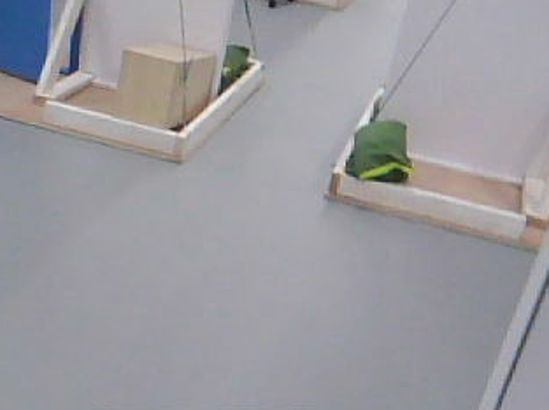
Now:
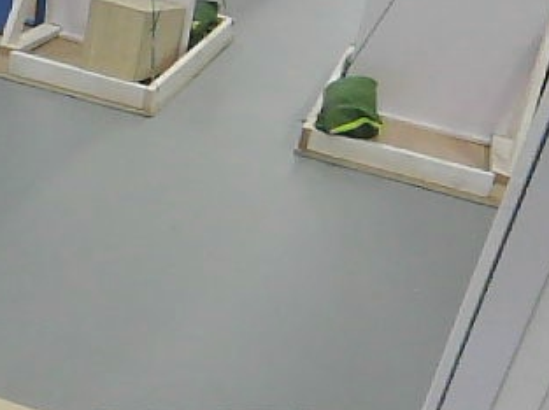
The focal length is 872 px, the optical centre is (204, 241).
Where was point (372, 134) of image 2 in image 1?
[402, 178]
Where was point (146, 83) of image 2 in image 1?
[177, 130]
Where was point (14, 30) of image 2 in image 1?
[50, 79]
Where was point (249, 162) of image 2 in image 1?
[279, 207]
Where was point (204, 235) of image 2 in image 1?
[234, 284]
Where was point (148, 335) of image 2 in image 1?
[178, 387]
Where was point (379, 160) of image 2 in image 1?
[409, 203]
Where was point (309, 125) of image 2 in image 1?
[339, 169]
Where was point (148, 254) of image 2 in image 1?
[178, 304]
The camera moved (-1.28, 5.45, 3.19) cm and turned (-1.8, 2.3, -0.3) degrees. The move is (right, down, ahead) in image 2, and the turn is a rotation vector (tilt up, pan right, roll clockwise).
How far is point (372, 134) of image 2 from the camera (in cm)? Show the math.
In image 1: (402, 178)
Lens distortion: small
Corrected for the turn = (402, 178) rotated by (1.8, -2.3, 0.3) degrees = (366, 152)
Parallax in y = 152 - 134 = 18 px
Pixels from centre = 152 - 241 = -89 px
Depth = (focal length × move down - pixels from centre × move ahead) / parallax = (872 × 5.45 - (-89) × 3.19) / 18 = (4752.4 - (-283.91)) / 18 = 5036.31 / 18 = 279.8 cm
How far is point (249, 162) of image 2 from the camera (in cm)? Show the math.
In image 1: (279, 207)
Lens distortion: small
Corrected for the turn = (279, 207) rotated by (1.8, -2.3, 0.3) degrees = (244, 180)
Parallax in y = 180 - 162 = 18 px
Pixels from centre = 180 - 241 = -61 px
Depth = (focal length × move down - pixels from centre × move ahead) / parallax = (872 × 5.45 - (-61) × 3.19) / 18 = (4752.4 - (-194.59)) / 18 = 4946.99 / 18 = 274.8 cm
